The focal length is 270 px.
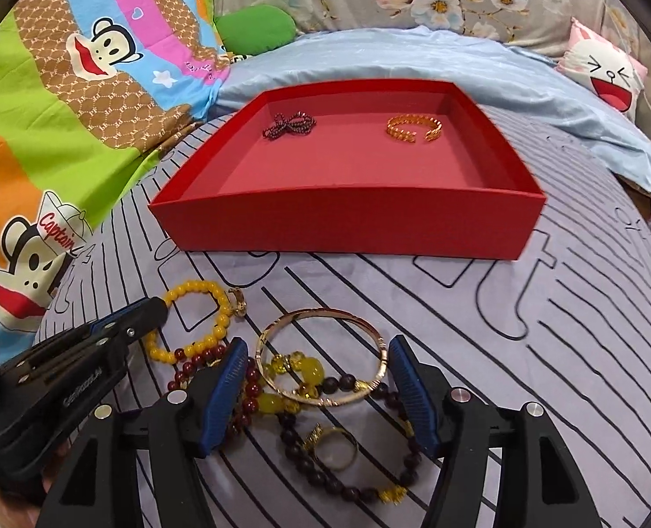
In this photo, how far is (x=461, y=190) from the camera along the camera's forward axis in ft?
0.370

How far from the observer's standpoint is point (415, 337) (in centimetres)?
12.8

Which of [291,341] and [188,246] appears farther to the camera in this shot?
[188,246]

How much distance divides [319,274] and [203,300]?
77 mm

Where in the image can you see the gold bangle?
(321, 322)

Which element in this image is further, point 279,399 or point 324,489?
point 279,399

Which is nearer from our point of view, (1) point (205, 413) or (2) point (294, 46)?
(1) point (205, 413)

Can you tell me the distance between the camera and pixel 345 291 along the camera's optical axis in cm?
15.1

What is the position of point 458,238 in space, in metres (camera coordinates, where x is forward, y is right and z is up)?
(0.137, 0.073, 0.014)

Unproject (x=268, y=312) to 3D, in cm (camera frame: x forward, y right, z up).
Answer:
(15.1, -3.2, -2.7)

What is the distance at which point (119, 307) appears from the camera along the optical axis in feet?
0.563

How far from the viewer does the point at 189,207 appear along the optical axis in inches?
5.88

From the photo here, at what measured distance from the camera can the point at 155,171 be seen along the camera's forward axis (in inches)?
12.73

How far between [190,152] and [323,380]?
35.9 cm

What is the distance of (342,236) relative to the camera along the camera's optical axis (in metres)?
0.153

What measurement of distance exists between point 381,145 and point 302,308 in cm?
18.4

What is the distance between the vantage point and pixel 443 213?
126 millimetres

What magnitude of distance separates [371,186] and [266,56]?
2.828 feet
